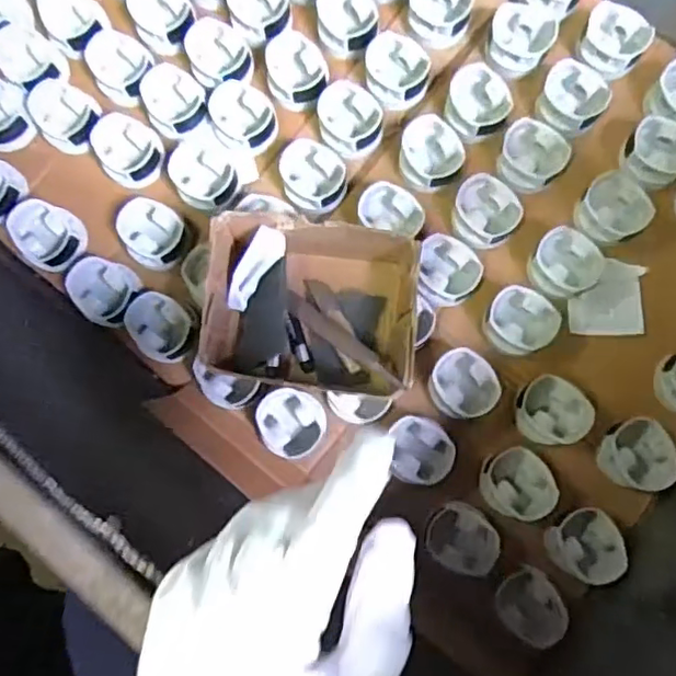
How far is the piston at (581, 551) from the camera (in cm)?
69.1
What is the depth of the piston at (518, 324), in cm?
74.5
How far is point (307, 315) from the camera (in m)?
0.63
